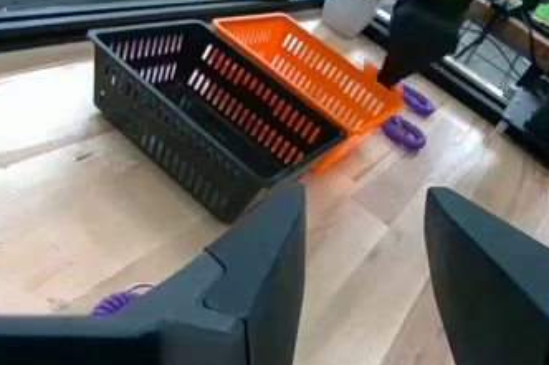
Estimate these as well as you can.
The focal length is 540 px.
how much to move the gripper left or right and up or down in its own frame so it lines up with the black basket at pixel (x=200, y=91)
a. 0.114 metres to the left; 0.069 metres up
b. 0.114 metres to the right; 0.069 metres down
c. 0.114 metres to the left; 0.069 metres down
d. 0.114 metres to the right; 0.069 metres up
c. 0.114 metres to the left; 0.069 metres down
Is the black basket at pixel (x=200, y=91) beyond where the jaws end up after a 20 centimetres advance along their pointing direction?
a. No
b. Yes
b. Yes
